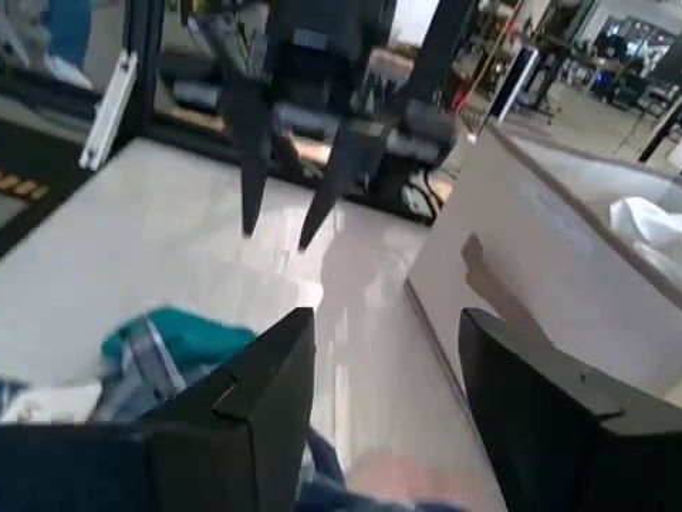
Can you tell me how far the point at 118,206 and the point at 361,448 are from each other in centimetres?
36.9

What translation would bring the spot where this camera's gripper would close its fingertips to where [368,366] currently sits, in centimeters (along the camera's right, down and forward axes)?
(1.4, 8.4, 32.1)

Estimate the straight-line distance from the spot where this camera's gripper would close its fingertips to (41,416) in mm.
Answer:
162

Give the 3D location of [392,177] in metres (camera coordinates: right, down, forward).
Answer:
(0.080, -0.120, 0.701)

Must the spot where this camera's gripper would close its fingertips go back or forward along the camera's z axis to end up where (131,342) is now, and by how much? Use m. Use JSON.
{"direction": "forward", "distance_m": 0.120}

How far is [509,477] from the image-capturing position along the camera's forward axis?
8.2cm

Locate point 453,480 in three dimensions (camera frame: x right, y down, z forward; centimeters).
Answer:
(8.8, 17.4, 35.3)

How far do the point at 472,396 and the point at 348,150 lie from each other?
0.206 m

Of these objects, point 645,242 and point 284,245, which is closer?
point 645,242

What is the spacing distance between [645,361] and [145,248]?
0.436m

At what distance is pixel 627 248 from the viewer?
28.5cm

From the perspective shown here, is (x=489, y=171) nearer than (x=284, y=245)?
Yes

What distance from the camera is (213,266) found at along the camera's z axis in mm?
479

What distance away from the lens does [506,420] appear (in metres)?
0.083

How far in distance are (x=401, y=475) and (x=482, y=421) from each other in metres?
0.286

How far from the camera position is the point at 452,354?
18.09 inches

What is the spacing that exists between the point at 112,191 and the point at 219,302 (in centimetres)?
21.2

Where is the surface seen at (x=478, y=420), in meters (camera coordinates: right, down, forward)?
(0.029, 0.034, 0.095)

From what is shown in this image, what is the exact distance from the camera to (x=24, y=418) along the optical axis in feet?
0.599

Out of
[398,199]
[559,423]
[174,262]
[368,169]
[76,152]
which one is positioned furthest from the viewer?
[398,199]

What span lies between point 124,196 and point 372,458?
0.398m

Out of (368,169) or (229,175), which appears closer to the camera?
(368,169)

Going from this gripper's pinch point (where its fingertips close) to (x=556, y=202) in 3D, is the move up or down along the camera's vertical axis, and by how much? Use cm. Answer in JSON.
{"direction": "up", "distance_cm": 6.0}

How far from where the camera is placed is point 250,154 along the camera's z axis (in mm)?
281

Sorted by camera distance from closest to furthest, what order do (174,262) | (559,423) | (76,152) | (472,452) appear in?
(559,423) < (472,452) < (174,262) < (76,152)

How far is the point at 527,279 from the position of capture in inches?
14.54

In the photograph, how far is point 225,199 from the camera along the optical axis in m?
0.593
